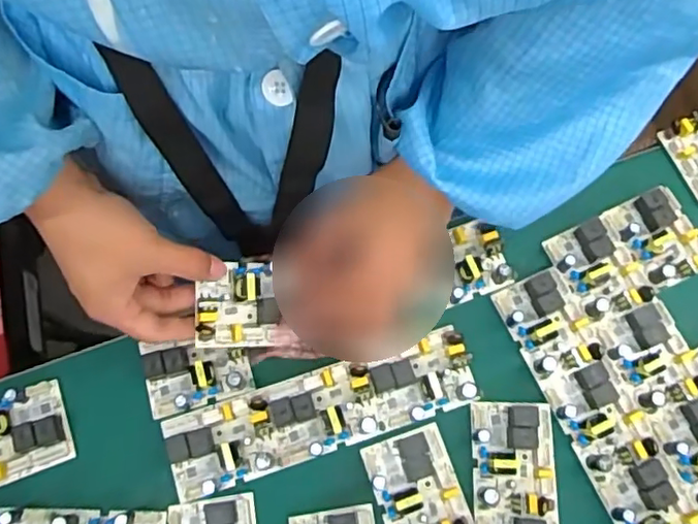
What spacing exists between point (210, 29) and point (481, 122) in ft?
0.571

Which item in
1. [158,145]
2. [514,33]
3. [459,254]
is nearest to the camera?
[514,33]

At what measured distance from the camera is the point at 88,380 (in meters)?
0.497

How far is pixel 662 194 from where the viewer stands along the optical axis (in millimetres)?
537

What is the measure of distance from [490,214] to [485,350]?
165 millimetres

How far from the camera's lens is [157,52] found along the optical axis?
0.266 meters

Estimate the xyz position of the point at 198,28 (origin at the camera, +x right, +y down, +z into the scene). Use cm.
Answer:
(-6.1, -9.5, 25.5)

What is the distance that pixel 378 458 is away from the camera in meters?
0.477

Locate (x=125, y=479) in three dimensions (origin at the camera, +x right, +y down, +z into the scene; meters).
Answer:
(-0.170, 0.165, 0.476)

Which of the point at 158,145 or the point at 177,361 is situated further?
the point at 177,361

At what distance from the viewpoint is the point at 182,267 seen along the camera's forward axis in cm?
41.1

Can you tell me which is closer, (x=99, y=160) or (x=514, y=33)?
(x=514, y=33)

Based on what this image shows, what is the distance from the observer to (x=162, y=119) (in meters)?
0.353

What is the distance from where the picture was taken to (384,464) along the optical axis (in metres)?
0.475

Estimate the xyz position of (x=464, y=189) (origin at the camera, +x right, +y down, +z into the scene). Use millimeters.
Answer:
(68, -43, 372)

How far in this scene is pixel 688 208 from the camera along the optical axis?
0.552m

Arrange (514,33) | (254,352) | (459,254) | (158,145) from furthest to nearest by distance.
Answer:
(459,254), (254,352), (158,145), (514,33)

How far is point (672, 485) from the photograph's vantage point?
0.463 meters

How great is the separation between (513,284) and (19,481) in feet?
1.358

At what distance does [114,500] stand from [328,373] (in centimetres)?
18.5

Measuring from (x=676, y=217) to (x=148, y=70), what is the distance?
441 millimetres

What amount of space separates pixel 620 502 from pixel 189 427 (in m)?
0.330

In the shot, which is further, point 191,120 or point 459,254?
point 459,254
